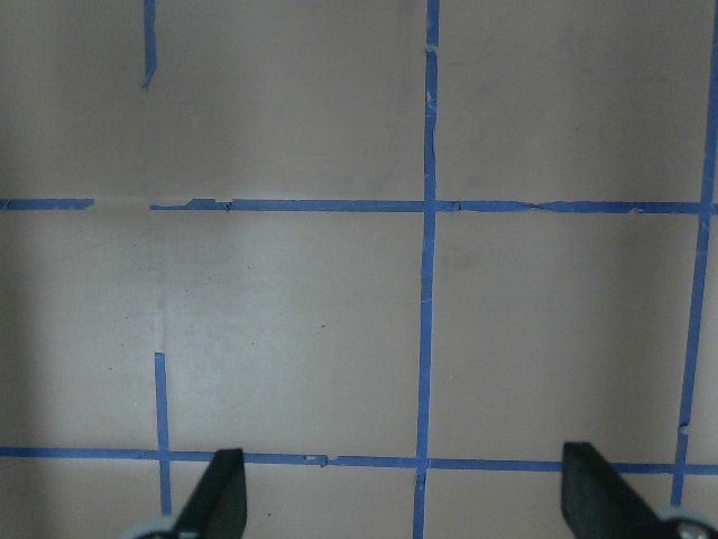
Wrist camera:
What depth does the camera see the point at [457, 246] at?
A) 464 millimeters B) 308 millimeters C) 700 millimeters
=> A
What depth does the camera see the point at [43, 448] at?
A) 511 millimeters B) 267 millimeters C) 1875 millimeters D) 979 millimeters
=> A
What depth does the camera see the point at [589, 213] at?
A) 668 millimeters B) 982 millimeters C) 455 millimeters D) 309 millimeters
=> C
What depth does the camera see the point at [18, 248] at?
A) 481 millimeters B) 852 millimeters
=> A
